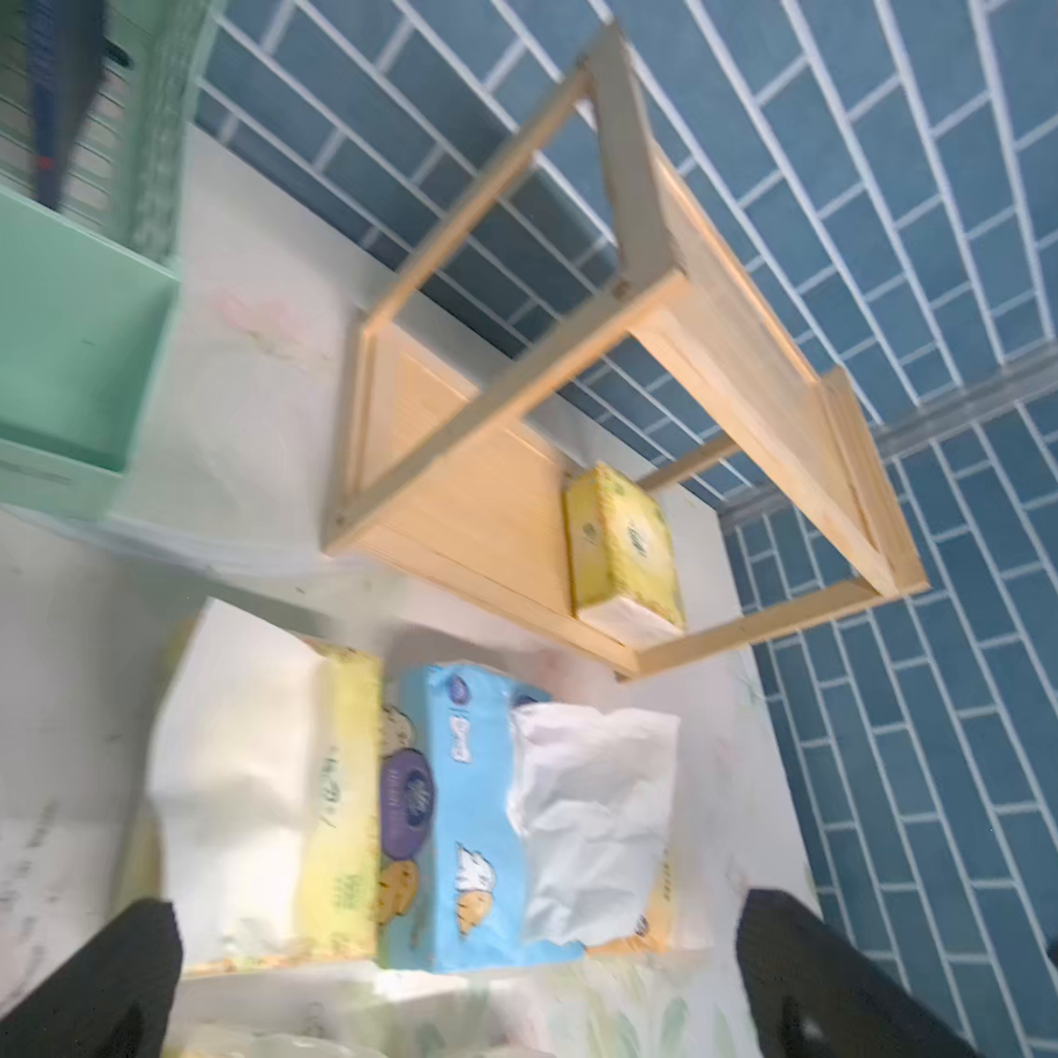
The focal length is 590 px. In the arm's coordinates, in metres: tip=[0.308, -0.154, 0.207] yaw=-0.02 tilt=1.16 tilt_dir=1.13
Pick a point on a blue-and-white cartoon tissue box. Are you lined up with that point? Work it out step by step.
Blue-and-white cartoon tissue box: pixel (450, 879)
Going straight down, the gripper lands at: (88, 922)
Error right in the picture ≈ 0.133 m
Error up in the picture ≈ 0.017 m
Picture right, in the arm's axes = (cos(yaw), sin(yaw)) = (cos(-0.02), sin(-0.02)) = (1.000, -0.020)
Picture up, in the arm's axes = (-sin(yaw), cos(yaw)) = (0.020, 1.000)
Move = error right · picture right + error up · picture up = 0.133 · (1.000, -0.020) + 0.017 · (0.020, 1.000) = (0.133, 0.014) m
Goal = tip + move = (0.308, -0.154) + (0.133, 0.014) = (0.441, -0.140) m
Distance to move = √(0.133² + 0.014²) = 0.134 m
Lined up (within 0.02 m)? 0.134 ≥ 0.02, so no
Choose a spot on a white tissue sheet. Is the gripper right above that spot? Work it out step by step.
White tissue sheet: pixel (592, 762)
Going straight down, the gripper lands at: (88, 922)
Error right in the picture ≈ 0.211 m
Error up in the picture ≈ 0.073 m
Picture right, in the arm's axes = (cos(yaw), sin(yaw)) = (cos(-0.02), sin(-0.02)) = (1.000, -0.020)
Picture up, in the arm's axes = (-sin(yaw), cos(yaw)) = (0.020, 1.000)
Move = error right · picture right + error up · picture up = 0.211 · (1.000, -0.020) + 0.073 · (0.020, 1.000) = (0.212, 0.069) m
Goal = tip + move = (0.308, -0.154) + (0.212, 0.069) = (0.520, -0.085) m
Distance to move = √(0.212² + 0.069²) = 0.223 m
Lined up (within 0.02 m)? 0.223 ≥ 0.02, so no
